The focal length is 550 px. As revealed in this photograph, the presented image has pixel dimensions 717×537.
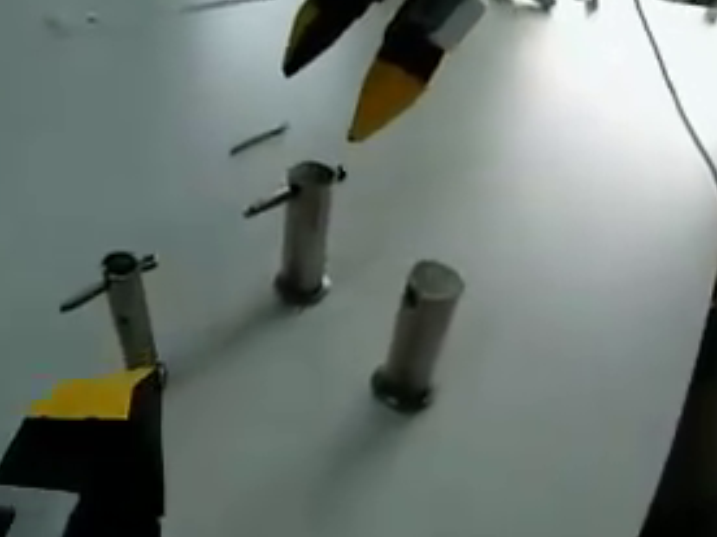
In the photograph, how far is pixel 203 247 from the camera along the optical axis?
27.4 cm

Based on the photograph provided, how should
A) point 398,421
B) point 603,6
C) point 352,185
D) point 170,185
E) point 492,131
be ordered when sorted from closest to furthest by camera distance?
point 398,421 < point 170,185 < point 352,185 < point 492,131 < point 603,6

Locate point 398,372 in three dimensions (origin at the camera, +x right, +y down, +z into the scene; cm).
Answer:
(1.5, 4.1, 21.3)

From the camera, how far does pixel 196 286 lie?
0.254 metres

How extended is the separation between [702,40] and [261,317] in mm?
1203

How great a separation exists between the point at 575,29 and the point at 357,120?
2.217 feet

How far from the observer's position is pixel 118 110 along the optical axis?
1.178 feet

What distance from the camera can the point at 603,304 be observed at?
0.929 ft

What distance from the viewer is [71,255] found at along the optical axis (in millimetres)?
250

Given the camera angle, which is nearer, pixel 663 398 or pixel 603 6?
pixel 663 398

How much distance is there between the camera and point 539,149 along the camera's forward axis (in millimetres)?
415

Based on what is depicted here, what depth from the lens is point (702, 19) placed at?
1.252 m

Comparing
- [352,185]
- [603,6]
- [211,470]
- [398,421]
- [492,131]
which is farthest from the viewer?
[603,6]

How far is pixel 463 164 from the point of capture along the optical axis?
377 millimetres

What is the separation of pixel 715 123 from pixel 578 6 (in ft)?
1.710

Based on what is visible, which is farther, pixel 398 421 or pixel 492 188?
pixel 492 188

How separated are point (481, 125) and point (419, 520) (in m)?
0.333

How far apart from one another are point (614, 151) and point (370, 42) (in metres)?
0.276

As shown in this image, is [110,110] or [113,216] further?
[110,110]

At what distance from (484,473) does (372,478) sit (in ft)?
0.140

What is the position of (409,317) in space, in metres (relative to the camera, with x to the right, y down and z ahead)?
(0.017, 0.017, 0.193)

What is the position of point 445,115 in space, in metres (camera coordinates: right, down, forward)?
(0.071, -0.125, 0.433)

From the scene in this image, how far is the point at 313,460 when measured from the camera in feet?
0.652
